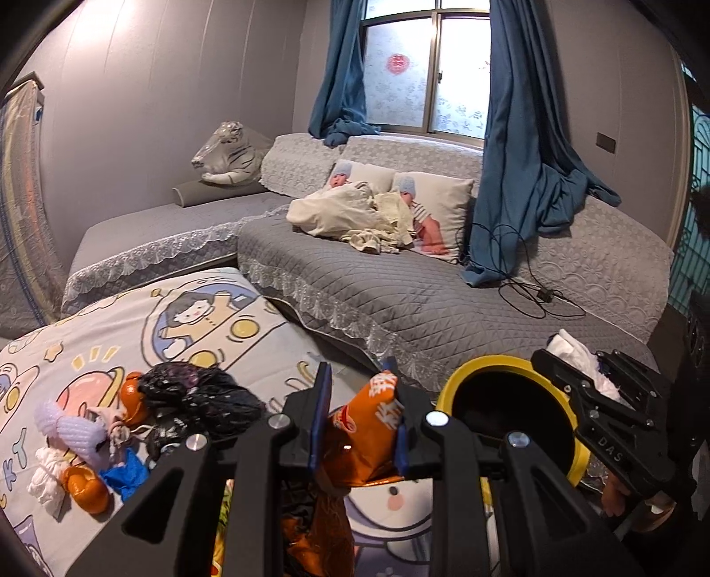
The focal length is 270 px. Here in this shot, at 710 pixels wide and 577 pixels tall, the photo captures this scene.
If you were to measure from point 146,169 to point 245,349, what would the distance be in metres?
2.001

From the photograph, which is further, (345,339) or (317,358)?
(345,339)

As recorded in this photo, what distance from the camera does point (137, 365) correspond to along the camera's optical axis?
28.7 centimetres

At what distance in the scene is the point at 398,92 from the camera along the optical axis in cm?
154.6

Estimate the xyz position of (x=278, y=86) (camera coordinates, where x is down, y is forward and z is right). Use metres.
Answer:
(-1.932, 1.805, -0.691)

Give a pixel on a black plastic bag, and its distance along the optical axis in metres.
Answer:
(200,404), 0.210 metres

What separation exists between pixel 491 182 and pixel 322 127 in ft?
4.076

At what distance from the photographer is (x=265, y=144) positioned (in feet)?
6.171

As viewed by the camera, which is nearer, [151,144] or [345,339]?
[345,339]

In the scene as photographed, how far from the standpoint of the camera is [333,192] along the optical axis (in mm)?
1064

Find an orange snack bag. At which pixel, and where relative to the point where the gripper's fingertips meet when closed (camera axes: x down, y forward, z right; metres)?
(364, 426), offset (0.010, -0.040, 0.003)

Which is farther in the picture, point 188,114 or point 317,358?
point 188,114

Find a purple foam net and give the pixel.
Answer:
(71, 431)

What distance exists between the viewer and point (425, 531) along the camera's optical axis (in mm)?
173

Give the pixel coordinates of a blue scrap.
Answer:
(127, 473)

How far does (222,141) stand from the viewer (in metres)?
1.514

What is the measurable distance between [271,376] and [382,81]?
7.179 ft

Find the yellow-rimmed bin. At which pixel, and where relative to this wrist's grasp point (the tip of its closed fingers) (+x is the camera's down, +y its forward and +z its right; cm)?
(510, 400), offset (14.2, 28.2, 28.1)

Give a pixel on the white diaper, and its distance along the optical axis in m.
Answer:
[573,355], 0.145 m

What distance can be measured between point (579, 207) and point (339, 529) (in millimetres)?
1295

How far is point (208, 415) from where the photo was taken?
212 mm

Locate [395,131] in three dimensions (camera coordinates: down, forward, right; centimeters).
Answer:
(-123.9, 168.7, 29.1)

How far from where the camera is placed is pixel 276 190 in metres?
1.880
